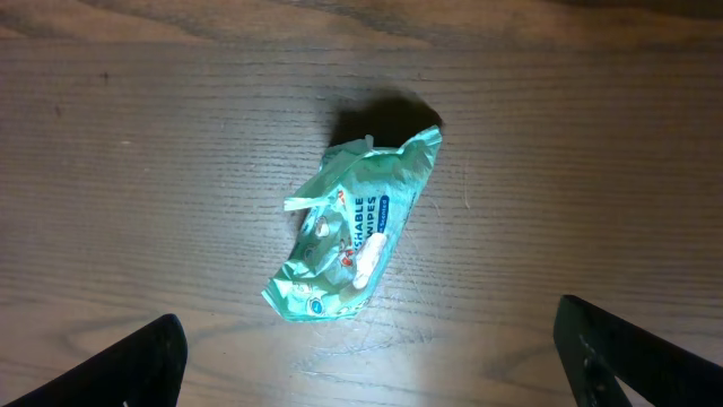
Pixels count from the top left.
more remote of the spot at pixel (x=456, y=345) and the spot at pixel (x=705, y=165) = The spot at pixel (x=456, y=345).
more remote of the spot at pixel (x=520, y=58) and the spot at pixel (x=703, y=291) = The spot at pixel (x=703, y=291).
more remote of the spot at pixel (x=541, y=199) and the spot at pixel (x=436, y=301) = The spot at pixel (x=436, y=301).
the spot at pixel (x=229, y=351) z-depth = 27.4 cm.
